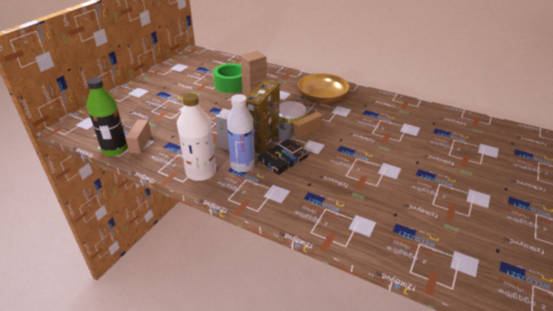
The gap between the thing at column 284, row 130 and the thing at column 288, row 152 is 0.7 in.
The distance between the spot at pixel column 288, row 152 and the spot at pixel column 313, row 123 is 5.1 in.
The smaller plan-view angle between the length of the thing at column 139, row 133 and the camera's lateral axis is 85°.
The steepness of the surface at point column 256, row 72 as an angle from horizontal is 90°.
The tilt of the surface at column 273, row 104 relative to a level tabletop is 90°.
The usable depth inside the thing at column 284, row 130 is 1.1 in.
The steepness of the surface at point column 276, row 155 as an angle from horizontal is 0°.
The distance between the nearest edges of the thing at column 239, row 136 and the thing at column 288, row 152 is 0.4 in.
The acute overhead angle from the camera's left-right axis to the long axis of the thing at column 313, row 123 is 38°.
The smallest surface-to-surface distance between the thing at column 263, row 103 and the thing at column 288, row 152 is 0.7 in.
